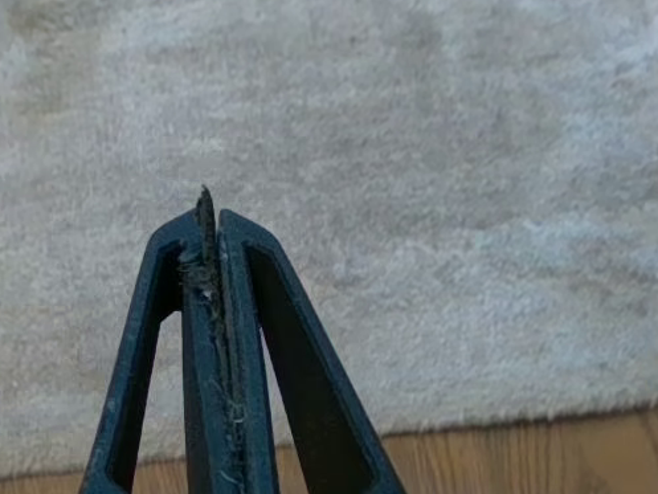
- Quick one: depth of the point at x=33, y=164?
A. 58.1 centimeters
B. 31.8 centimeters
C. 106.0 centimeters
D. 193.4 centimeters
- A. 58.1 centimeters
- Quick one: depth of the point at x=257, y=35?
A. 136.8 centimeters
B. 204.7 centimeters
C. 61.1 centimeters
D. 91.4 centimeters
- C. 61.1 centimeters
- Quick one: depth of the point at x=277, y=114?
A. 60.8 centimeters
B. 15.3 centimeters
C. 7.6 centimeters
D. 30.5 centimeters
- A. 60.8 centimeters
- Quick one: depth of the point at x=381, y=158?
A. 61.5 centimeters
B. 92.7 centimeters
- A. 61.5 centimeters
